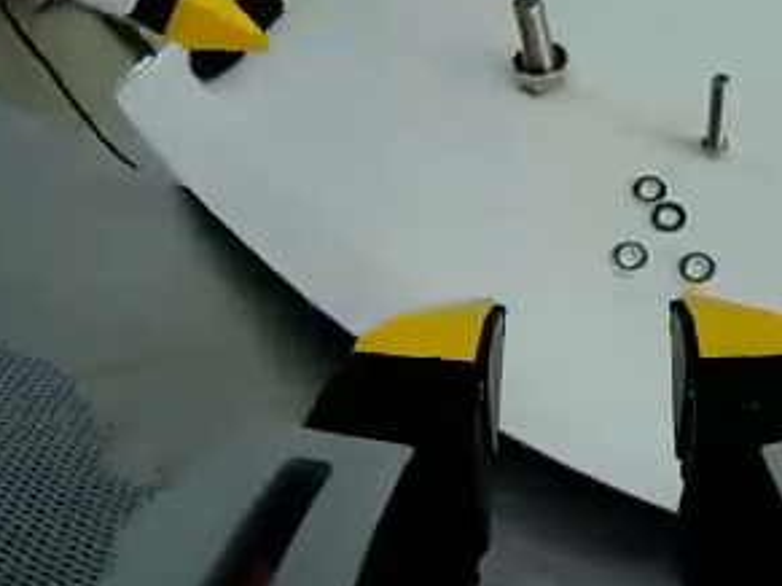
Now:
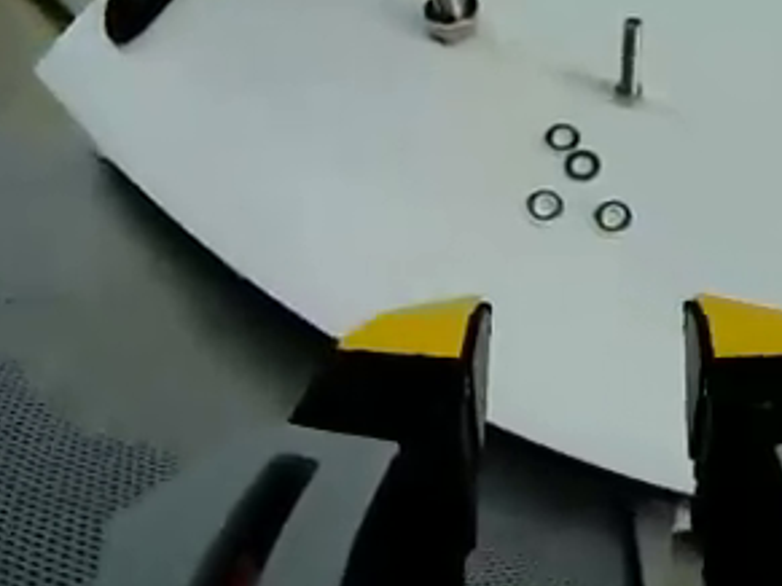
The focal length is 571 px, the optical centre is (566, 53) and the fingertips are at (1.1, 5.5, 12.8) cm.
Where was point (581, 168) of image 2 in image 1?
[667, 219]
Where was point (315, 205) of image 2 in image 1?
[400, 248]
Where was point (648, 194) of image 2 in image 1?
[731, 245]
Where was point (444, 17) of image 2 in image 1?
[534, 69]
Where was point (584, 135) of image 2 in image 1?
[671, 187]
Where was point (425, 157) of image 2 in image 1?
[513, 206]
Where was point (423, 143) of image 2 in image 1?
[510, 193]
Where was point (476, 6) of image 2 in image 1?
[565, 59]
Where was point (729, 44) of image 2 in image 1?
out of view
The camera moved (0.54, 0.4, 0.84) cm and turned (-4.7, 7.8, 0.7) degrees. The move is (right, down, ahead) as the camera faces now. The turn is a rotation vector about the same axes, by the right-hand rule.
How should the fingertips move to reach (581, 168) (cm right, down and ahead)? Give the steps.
Match in image 1: (667, 219)
Lens distortion: small
With the camera's turn undone = (667, 219) rotated by (4.7, -7.8, -0.7) degrees = (589, 166)
Shift in x = 589 - 581 = 8 px, too small to triangulate
Estimated depth: about 29.9 cm
Right of the camera = (x - centre x) * depth / focal length = (581 - 566) * 29.9 / 571 = 0.8 cm
Down from the camera = (y - centre y) * depth / focal length = (168 - 53) * 29.9 / 571 = 6.0 cm
Offset = (right, down, depth) - fingertips = (0.8, 6.0, 29.9) - (1.1, 5.5, 12.8) = (-0.3, 0.5, 17.1) cm
Between the fingers? no
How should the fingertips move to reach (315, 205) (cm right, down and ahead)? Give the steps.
Match in image 1: (400, 248)
Lens distortion: too large to triangulate
Estimated depth: about 28.5 cm
Right of the camera: about -13.8 cm
Down from the camera: about 8.4 cm
Offset = (right, down, depth) - fingertips = (-13.8, 8.4, 28.5) - (1.1, 5.5, 12.8) = (-14.9, 2.9, 15.7) cm
Between the fingers? no
